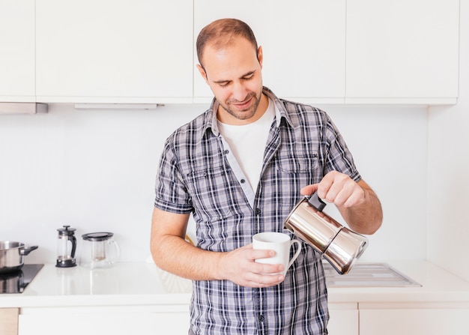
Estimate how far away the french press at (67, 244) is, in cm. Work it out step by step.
Endpoints: (67, 225), (66, 267)
Physical size ≈ 19.5 cm
Apparent size = √((67 - 66)² + (267 - 225)²) = 42 px
Focal length ≈ 510 px
Distance = focal length · physical size / apparent size = 510 · 19.5 / 42 = 236.8 cm
